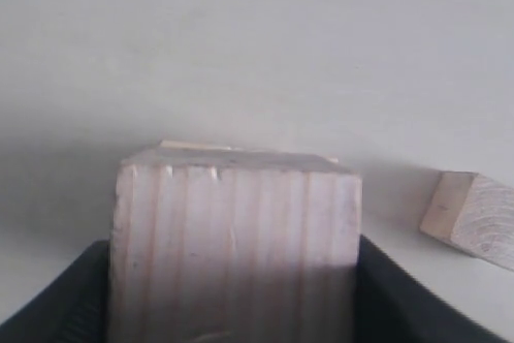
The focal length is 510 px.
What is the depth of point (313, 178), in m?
0.099
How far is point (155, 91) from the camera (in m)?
0.313
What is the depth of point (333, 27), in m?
0.316
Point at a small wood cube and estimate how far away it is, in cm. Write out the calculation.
Pixel: (478, 215)
Edges: (467, 252), (497, 181)
Apparent size = sqrt((497 - 467)^2 + (252 - 181)^2) = 77 px
Actual size ≈ 4.0 cm
Depth = focal length * actual size / apparent size = 510 * 4.0 / 77 = 26.5 cm
